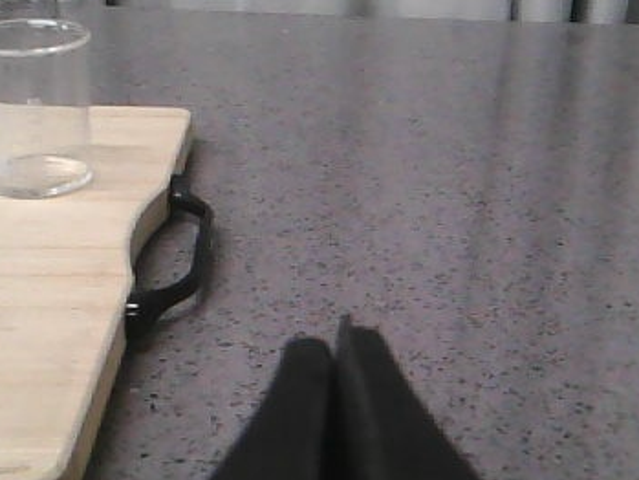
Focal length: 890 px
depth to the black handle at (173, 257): 0.351 m.
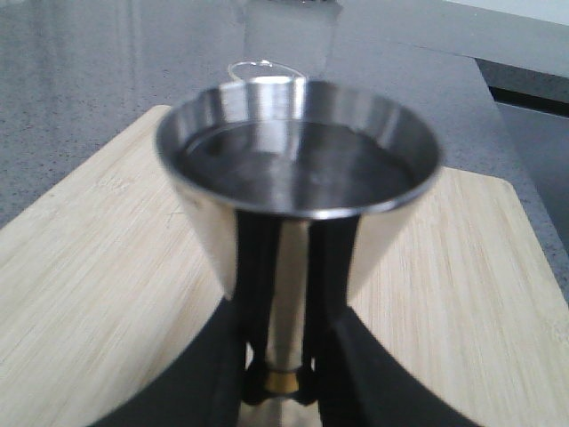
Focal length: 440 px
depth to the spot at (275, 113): 0.092 m.
